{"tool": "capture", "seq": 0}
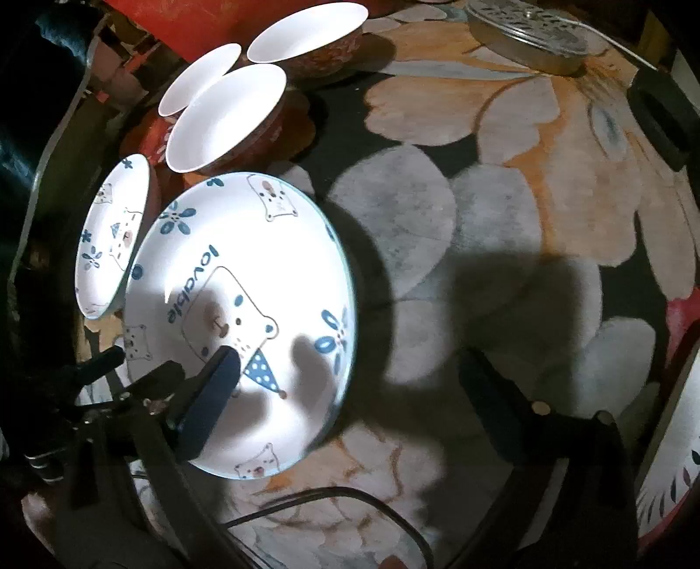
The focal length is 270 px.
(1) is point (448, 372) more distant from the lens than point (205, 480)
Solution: Nope
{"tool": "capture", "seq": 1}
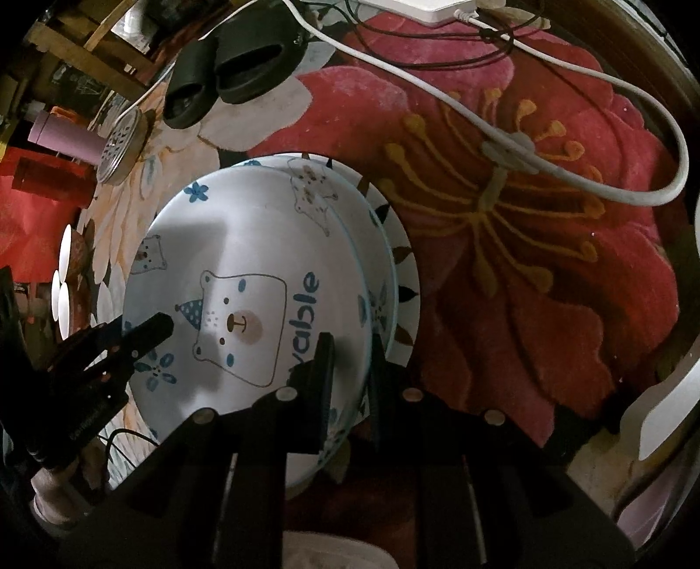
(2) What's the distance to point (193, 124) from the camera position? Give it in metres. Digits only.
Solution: 0.254
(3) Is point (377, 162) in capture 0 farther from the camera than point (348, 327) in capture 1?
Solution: Yep
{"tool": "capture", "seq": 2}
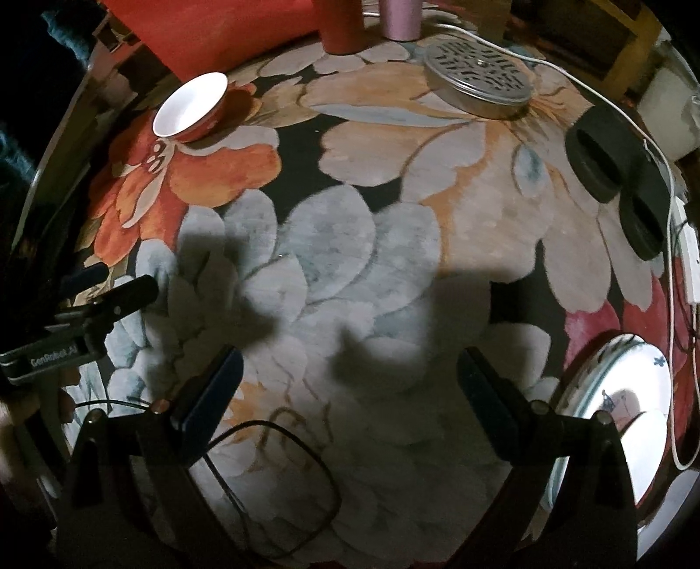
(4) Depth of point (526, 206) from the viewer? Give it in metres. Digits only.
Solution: 0.209
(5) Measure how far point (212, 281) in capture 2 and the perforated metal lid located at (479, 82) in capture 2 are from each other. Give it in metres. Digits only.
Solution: 0.340
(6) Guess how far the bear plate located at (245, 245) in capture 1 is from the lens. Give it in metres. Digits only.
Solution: 0.157
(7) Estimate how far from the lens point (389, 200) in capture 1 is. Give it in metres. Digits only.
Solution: 0.176
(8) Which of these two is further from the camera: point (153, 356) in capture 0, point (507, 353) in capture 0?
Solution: point (153, 356) in capture 0
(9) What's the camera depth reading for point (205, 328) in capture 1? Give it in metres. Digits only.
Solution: 0.163
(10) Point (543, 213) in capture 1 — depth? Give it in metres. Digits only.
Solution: 0.143
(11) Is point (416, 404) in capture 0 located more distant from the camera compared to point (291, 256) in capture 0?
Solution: Nope
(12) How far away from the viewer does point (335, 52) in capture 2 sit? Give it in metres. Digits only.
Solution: 0.272
